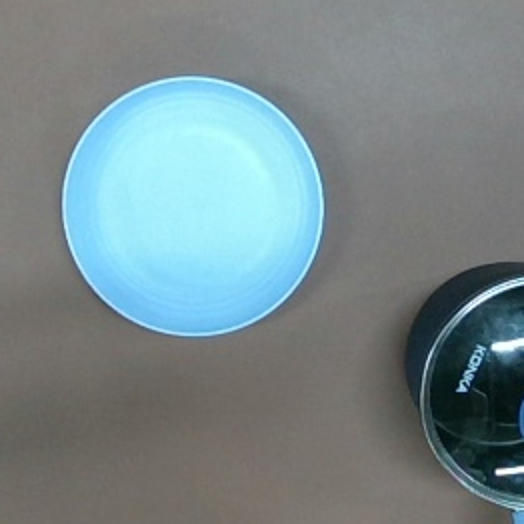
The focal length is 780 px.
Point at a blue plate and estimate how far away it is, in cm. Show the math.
Location: (191, 207)
Opposite edges: (63, 207), (323, 207)
Size in pixels = 323 − 63 = 260 px
Physical size ≈ 20.0 cm
Distance from the camera = focal length × physical size / size in pixels = 780 × 20.0 / 260 = 60.0 cm
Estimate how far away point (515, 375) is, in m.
0.535
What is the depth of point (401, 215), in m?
0.610
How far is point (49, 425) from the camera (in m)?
0.643
